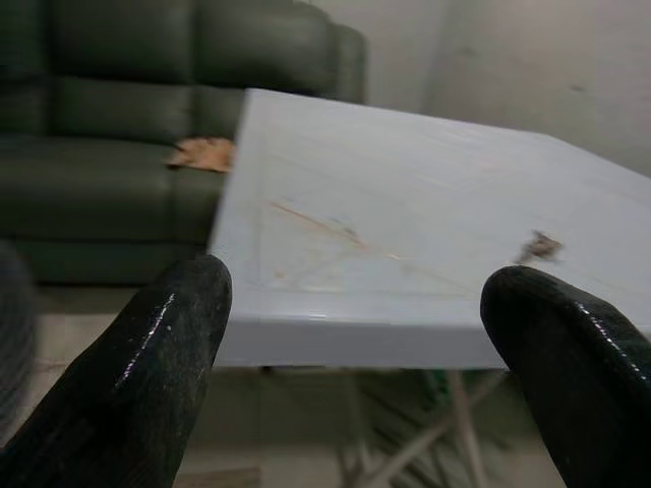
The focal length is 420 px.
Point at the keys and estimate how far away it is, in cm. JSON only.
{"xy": [539, 247], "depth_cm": 39.4}
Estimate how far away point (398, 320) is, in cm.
26.3
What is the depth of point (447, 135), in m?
0.80
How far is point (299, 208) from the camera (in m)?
0.39
